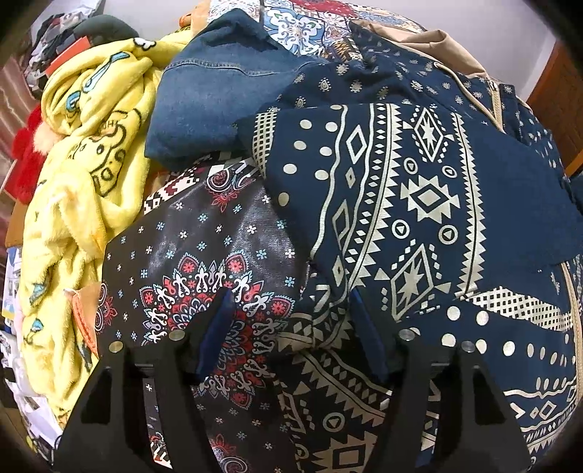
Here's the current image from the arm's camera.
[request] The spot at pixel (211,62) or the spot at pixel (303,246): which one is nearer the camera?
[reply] The spot at pixel (303,246)
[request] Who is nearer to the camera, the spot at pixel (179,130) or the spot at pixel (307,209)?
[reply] The spot at pixel (307,209)
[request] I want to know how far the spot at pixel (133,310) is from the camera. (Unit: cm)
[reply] 11.7 cm
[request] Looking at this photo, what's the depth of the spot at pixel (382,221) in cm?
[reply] 11.8 cm
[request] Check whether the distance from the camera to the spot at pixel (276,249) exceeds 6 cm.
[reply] Yes
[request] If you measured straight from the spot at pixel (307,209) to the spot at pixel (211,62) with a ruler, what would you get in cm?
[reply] 24.3 cm
